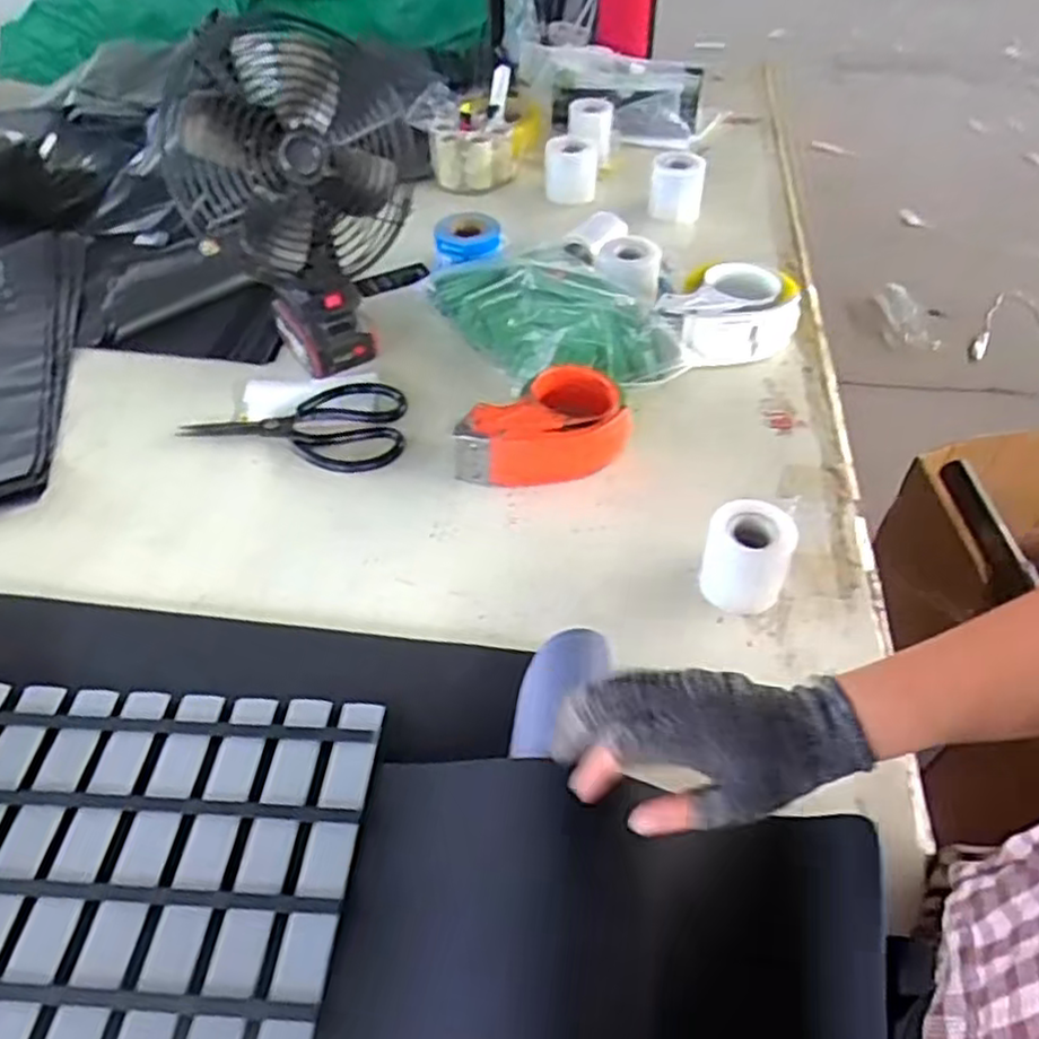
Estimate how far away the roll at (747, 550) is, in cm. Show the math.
Edge pixels: (747, 499), (747, 616)
Physical size ≈ 9.2 cm
Apparent size = 616 − 499 = 117 px
Focal length ≈ 800 px
Depth = focal length × physical size ÷ apparent size = 800 × 9.2 ÷ 117 = 62.9 cm
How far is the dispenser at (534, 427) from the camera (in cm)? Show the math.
Edge pixels: (455, 439), (631, 414)
Physical size ≈ 16.6 cm
Apparent size = √((631 − 455)² + (439 − 414)²) = 178 px
Depth = focal length × physical size ÷ apparent size = 800 × 16.6 ÷ 178 = 74.6 cm
